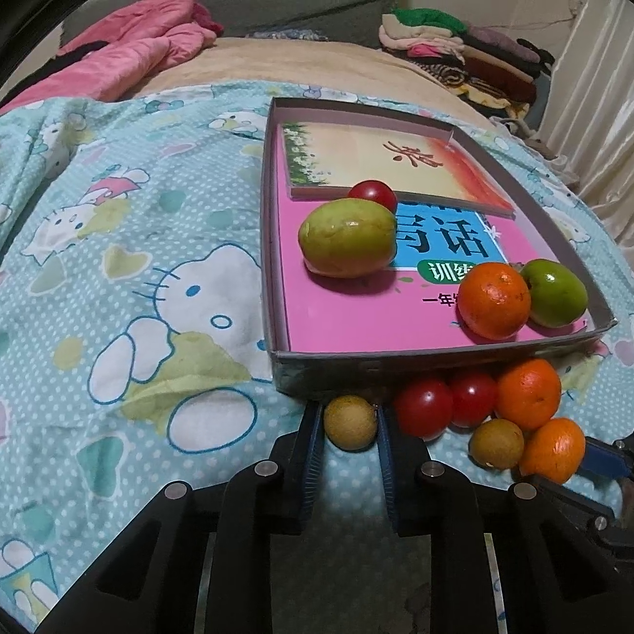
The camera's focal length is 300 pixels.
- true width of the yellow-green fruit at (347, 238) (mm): 46
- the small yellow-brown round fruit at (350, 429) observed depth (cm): 11
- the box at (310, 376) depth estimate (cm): 11
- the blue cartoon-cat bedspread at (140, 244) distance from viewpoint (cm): 13
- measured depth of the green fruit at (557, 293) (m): 0.15
